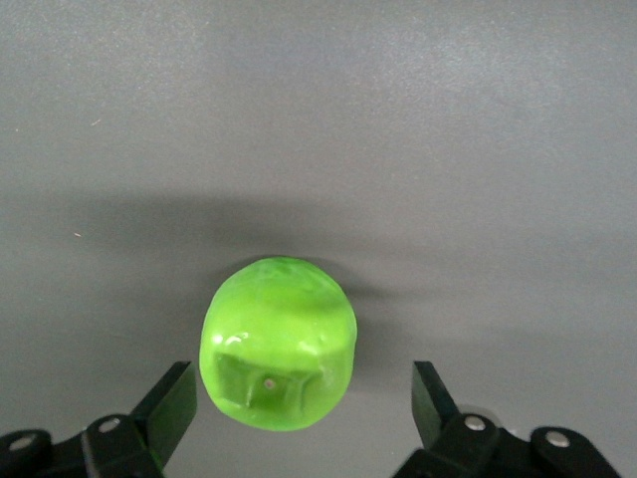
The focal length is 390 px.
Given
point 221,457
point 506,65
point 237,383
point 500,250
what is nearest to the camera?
point 237,383

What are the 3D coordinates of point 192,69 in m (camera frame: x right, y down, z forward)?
(-0.064, -0.086, 0.192)

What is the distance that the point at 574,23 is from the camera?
0.600 ft

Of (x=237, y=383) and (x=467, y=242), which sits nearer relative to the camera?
(x=237, y=383)

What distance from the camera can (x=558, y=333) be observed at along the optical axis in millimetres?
223

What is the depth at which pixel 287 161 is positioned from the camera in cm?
20.2

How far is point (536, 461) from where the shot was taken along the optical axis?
0.308 feet

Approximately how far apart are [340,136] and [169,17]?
102mm

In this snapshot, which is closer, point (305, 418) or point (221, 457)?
point (305, 418)

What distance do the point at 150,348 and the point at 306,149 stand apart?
0.494ft

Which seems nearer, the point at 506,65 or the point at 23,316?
the point at 506,65

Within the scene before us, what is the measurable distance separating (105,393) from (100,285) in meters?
0.074

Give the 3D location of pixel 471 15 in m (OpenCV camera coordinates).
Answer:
(0.072, -0.108, 0.183)

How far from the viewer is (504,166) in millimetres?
200

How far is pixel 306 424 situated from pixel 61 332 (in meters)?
0.166

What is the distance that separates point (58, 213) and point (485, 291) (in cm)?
24.3

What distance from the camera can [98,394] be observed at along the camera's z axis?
0.793ft

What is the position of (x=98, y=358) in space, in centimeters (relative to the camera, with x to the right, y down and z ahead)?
(-13.7, 7.2, 23.5)

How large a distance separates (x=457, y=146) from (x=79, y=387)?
267 mm

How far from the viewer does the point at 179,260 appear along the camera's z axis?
217 mm

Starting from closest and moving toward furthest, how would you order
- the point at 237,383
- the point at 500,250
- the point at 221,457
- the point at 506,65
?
the point at 237,383, the point at 506,65, the point at 500,250, the point at 221,457

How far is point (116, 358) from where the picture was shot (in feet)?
0.770

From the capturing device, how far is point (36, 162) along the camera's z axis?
0.206 metres
